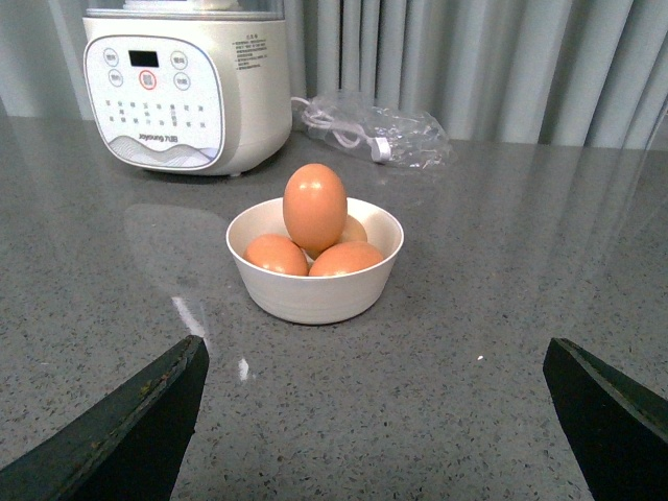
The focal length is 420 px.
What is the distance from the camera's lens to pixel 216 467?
0.611ft

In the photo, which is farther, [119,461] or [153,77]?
[153,77]

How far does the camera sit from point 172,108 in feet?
1.378

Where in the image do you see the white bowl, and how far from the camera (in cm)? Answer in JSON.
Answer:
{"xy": [314, 297], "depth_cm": 24.7}

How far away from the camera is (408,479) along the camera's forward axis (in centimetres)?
18.4

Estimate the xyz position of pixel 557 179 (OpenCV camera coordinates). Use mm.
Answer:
(286, -98, 529)

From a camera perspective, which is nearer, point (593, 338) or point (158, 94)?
point (593, 338)

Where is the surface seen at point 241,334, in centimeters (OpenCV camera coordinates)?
(-5.9, 5.0, 26.3)

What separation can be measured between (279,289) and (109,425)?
0.179 metres

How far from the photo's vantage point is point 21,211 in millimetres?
411

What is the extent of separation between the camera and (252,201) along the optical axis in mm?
439

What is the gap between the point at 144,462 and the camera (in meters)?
0.075

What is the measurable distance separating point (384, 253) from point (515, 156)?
0.412m

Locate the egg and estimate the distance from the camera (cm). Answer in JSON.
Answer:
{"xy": [314, 207], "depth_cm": 26.4}

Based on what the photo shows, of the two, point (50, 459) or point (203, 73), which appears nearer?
point (50, 459)

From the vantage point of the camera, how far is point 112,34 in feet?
1.304

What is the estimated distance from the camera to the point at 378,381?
232 mm

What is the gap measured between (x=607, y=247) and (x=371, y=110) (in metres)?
0.327

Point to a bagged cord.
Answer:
(376, 137)

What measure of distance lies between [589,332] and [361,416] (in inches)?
6.62
